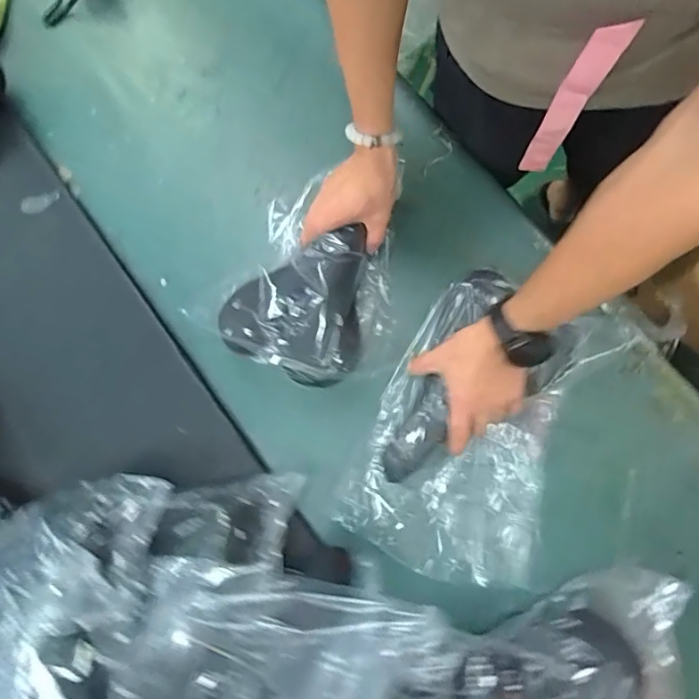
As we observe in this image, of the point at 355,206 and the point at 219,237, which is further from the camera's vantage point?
the point at 219,237

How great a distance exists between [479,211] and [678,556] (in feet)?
1.54

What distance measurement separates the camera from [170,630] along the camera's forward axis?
1.483 ft

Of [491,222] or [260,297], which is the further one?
[491,222]

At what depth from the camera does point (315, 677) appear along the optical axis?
45.9cm

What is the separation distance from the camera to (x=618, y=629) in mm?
560

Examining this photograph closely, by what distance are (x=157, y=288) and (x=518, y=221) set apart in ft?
1.54

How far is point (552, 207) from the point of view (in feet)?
4.18

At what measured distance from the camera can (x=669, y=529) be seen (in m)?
0.59

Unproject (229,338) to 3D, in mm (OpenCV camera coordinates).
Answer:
(-130, -13, 567)

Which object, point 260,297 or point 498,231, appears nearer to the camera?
point 260,297

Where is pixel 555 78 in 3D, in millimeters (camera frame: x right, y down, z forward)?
(207, -272, 489)

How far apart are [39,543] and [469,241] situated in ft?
1.83

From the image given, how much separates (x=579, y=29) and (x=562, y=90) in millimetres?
73

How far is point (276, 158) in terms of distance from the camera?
0.68 metres

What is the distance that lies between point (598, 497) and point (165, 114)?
29.23 inches

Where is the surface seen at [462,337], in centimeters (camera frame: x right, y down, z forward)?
(11.6, -1.4, 51.7)

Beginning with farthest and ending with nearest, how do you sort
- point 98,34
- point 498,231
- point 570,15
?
point 98,34, point 498,231, point 570,15

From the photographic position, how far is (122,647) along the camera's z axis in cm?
44.1

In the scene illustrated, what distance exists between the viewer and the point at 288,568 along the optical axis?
1.820 ft

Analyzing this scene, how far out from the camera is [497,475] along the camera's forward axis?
1.984ft

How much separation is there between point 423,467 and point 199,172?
47.6 centimetres

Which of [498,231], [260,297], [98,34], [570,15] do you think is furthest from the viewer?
[98,34]
